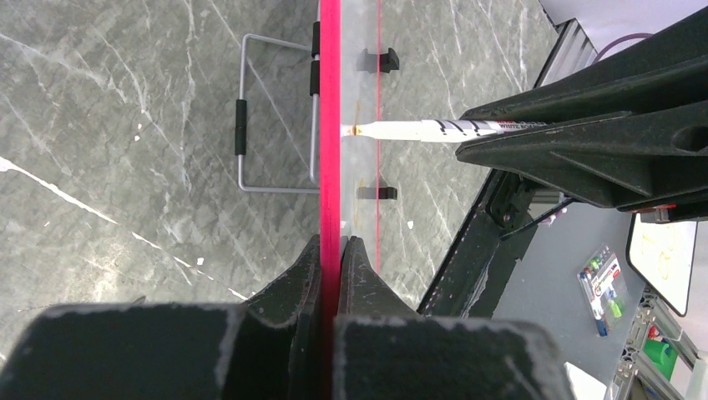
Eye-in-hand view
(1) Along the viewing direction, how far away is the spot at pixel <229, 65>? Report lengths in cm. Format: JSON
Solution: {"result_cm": 34.3}
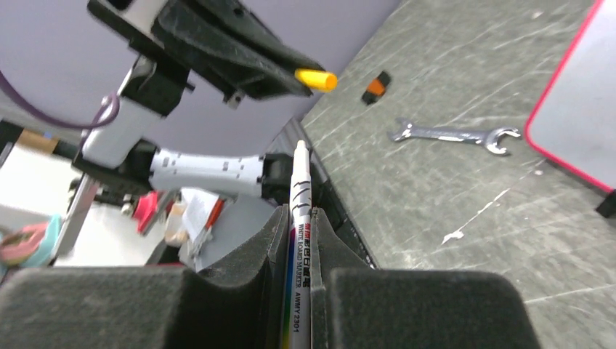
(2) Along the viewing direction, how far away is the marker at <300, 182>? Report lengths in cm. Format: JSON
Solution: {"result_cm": 15.1}
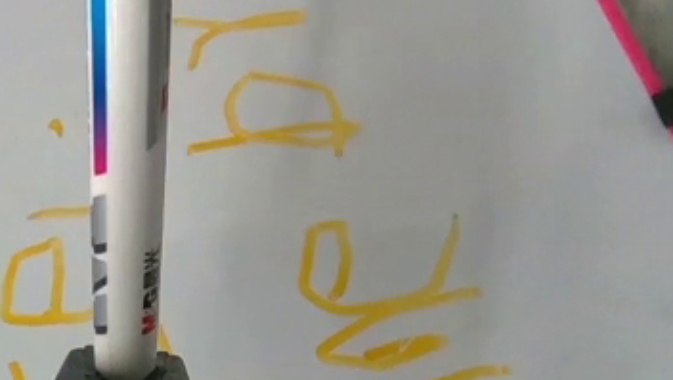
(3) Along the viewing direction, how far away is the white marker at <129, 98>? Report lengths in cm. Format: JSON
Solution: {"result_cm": 9.9}
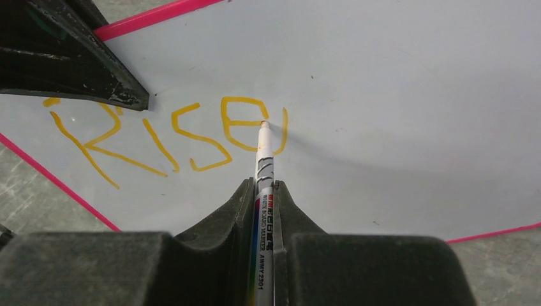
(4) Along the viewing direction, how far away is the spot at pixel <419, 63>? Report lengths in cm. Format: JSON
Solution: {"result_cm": 15.6}
